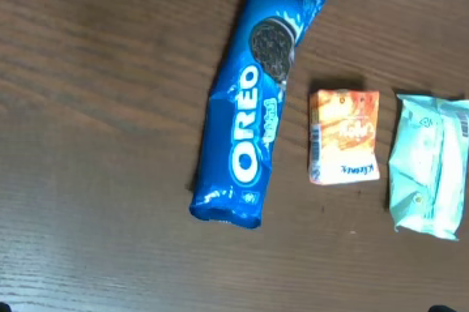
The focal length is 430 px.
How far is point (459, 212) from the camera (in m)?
0.375
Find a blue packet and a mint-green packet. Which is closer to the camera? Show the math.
Blue packet: pixel (282, 8), depth ≈ 30.8 cm
Mint-green packet: pixel (427, 162), depth ≈ 36.0 cm
Compare the depths: 30.8 < 36.0
Closer: blue packet
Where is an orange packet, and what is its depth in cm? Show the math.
Pixel: (344, 110)
Edges: (344, 90), (344, 182)
Size in pixels = 182 - 90 = 92 px
Actual size ≈ 7.2 cm
Distance = focal length * actual size / size in pixels = 430 * 7.2 / 92 = 33.7 cm
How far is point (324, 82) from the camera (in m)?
0.356
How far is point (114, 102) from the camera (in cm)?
31.0
